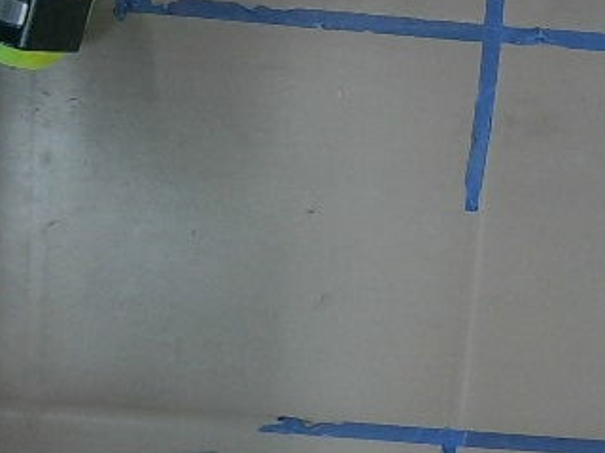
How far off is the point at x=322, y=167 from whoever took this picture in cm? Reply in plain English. That's 49.7 cm.
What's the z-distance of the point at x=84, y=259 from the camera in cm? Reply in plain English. Depth: 52.5 cm.
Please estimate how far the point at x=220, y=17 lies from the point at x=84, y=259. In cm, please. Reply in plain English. Roughly 15.9 cm.
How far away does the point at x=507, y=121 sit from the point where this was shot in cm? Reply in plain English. Roughly 47.9 cm.
